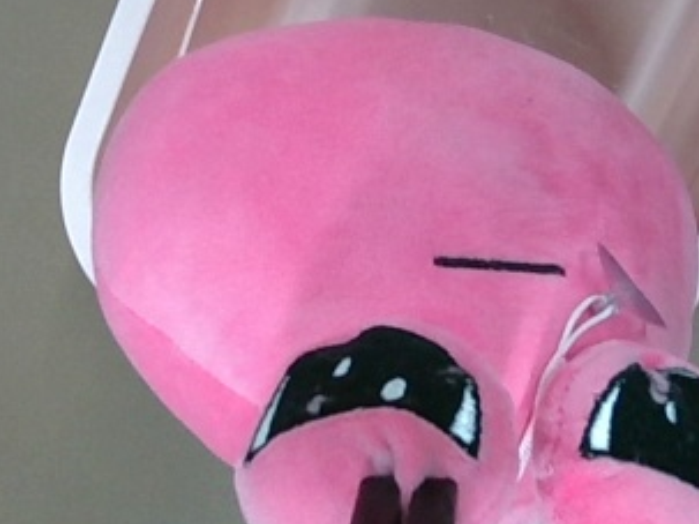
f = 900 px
The pink toy has a width of 0.14 m.
